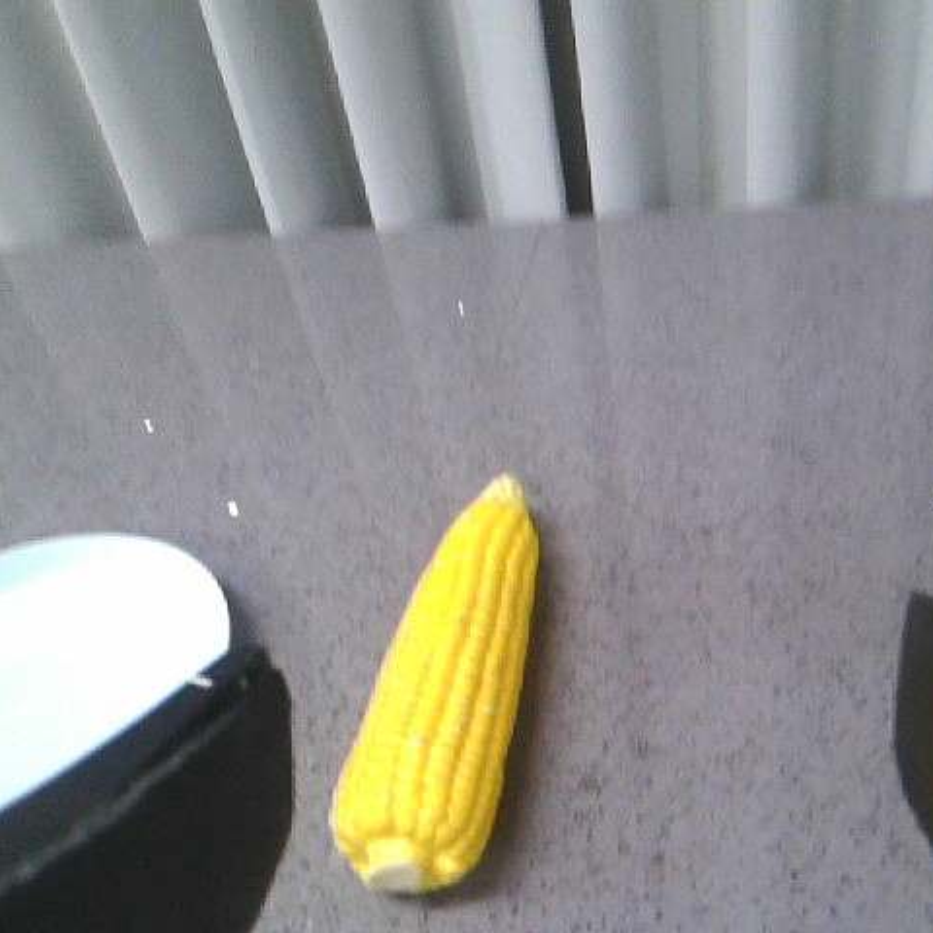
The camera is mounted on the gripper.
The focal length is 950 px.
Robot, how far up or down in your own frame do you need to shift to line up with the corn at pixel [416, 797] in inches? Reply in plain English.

In the gripper frame, the vertical correction needed to align with the corn at pixel [416, 797] is 4.9 in down.

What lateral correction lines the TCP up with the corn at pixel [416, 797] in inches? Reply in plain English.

The off-center distance of the corn at pixel [416, 797] from the gripper centerline is 2.0 in to the left.

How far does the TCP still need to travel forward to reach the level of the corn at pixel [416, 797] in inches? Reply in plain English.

The forward distance from the fingertips along the approach axis to the corn at pixel [416, 797] is 5.1 in.

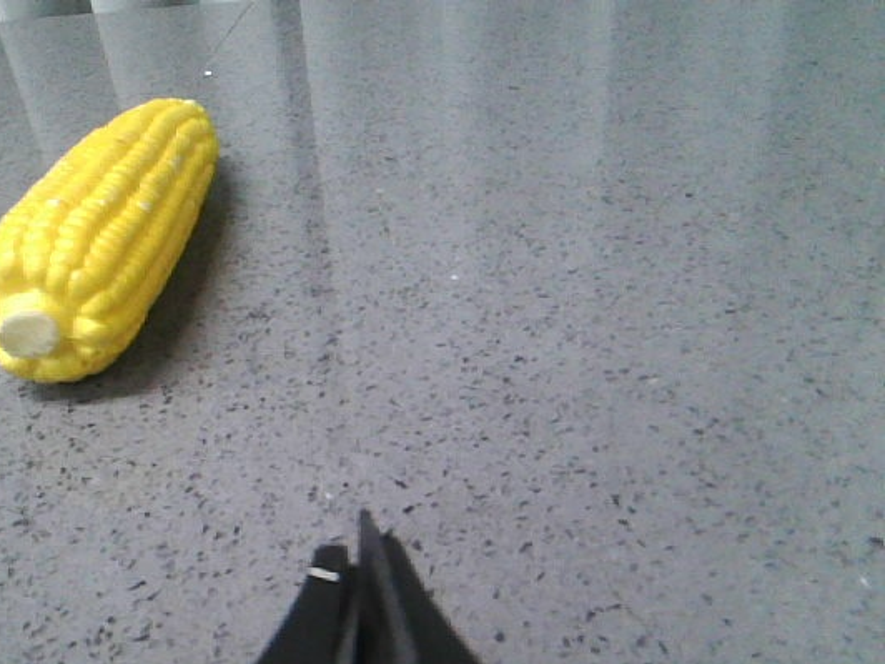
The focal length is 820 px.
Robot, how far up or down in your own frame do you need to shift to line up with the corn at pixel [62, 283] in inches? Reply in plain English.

In the gripper frame, the vertical correction needed to align with the corn at pixel [62, 283] is 0.8 in up.

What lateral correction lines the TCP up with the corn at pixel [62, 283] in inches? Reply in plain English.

The off-center distance of the corn at pixel [62, 283] from the gripper centerline is 3.1 in to the left.

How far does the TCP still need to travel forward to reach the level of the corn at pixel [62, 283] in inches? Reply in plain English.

The forward distance from the fingertips along the approach axis to the corn at pixel [62, 283] is 4.4 in.

